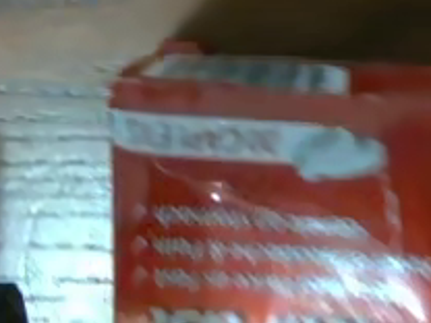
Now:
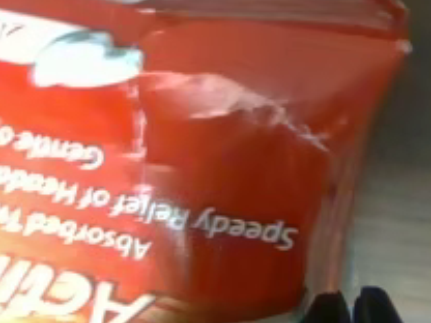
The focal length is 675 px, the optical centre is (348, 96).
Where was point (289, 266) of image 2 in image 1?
moved
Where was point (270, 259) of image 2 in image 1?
moved
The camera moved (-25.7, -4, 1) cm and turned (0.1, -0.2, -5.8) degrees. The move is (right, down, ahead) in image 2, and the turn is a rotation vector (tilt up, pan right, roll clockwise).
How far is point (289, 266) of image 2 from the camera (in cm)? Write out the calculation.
In image 1: it moved, so can't triangulate
Estimated depth: about 8.8 cm
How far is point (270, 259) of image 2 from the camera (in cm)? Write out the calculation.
In image 1: it moved, so can't triangulate
Estimated depth: about 8.6 cm
